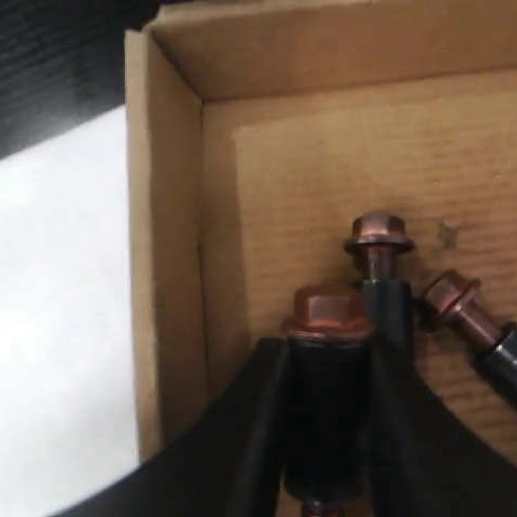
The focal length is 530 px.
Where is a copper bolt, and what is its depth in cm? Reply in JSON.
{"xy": [379, 239], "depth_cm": 14.8}
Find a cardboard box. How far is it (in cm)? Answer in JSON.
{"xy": [506, 121], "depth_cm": 17.8}
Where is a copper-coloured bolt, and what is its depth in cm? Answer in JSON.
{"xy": [329, 312], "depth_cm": 10.8}
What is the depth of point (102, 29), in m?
0.189
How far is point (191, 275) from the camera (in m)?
0.144
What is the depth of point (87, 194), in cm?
17.0
